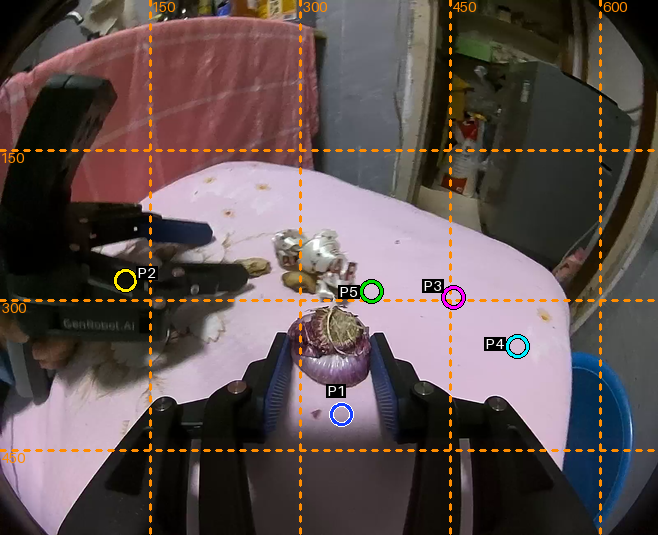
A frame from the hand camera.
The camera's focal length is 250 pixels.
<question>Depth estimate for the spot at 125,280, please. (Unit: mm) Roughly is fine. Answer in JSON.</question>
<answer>{"result_mm": 88}</answer>
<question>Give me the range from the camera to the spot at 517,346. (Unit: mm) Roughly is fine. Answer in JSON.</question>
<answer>{"result_mm": 117}</answer>
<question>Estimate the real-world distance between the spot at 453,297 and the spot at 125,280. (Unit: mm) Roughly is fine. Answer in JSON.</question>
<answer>{"result_mm": 183}</answer>
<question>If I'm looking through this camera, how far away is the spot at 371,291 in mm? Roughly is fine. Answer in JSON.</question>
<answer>{"result_mm": 152}</answer>
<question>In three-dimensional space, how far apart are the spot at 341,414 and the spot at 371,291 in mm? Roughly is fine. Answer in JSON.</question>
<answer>{"result_mm": 77}</answer>
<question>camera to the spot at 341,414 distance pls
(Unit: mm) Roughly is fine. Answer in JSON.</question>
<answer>{"result_mm": 99}</answer>
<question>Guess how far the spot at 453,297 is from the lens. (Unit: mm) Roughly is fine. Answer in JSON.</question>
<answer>{"result_mm": 148}</answer>
